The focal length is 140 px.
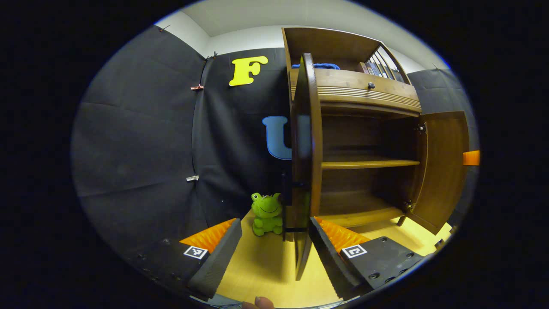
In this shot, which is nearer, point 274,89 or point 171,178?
point 171,178

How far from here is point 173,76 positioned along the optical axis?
0.564 metres

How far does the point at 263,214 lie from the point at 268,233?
0.544 ft

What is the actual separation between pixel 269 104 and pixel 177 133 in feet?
2.131

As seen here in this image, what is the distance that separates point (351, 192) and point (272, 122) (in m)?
0.736

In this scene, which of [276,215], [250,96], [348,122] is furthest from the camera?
[250,96]

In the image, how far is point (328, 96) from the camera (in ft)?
1.270

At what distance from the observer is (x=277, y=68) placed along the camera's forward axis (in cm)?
84.5

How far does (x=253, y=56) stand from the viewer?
84.8 centimetres

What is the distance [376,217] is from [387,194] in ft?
0.892

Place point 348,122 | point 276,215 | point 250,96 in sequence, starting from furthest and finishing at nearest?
point 250,96 → point 348,122 → point 276,215

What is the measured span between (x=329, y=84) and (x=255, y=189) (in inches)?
34.36

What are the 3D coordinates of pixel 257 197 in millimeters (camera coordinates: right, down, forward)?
(-76, 216, 610)

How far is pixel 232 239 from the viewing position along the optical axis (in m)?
0.105

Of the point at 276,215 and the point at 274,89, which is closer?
the point at 276,215

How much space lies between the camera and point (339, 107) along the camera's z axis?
1.347ft

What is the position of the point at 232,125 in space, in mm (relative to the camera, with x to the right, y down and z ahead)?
(-290, -247, 903)

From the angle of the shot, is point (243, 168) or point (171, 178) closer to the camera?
point (171, 178)

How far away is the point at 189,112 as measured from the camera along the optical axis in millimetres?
787

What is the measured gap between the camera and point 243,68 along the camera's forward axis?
852 mm

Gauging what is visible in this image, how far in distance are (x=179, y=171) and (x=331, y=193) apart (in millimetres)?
978

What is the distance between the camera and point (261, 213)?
22.46 inches

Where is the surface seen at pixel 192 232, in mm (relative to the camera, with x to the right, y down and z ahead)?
(-616, 656, 748)
